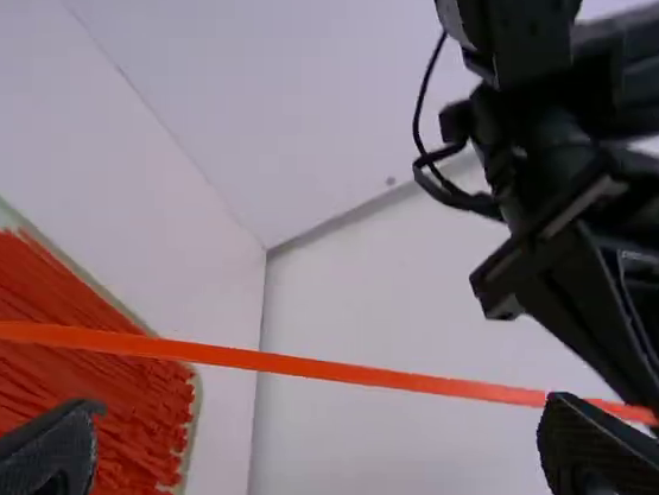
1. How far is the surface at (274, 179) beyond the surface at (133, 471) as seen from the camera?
45.9 cm
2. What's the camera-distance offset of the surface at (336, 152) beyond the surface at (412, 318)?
14.4 cm
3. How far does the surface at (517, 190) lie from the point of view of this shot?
23.8 cm
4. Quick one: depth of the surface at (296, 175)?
89.1 cm
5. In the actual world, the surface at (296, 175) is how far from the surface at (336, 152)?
8.8 cm
